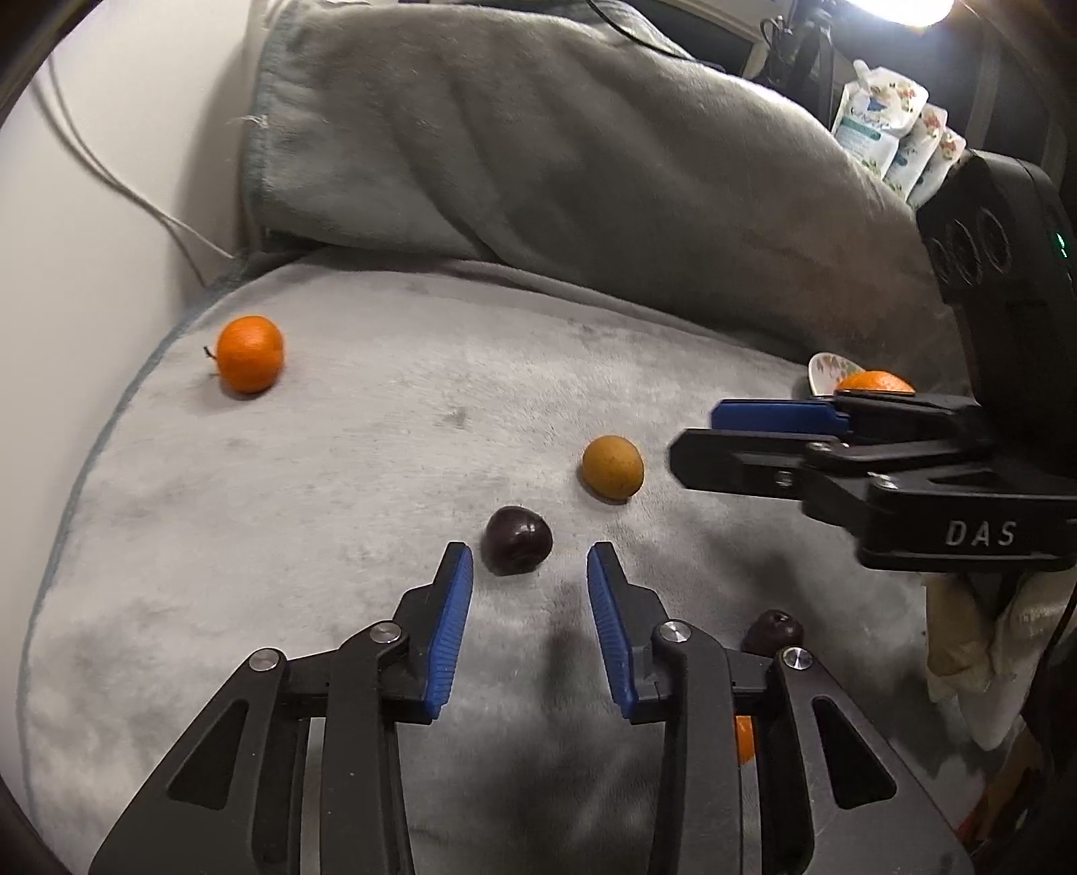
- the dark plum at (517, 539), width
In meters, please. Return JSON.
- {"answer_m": 0.025}
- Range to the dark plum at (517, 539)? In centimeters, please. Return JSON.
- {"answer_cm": 13.5}
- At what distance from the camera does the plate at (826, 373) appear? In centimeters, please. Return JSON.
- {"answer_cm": 26.4}
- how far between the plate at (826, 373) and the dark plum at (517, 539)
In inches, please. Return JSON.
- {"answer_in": 11.3}
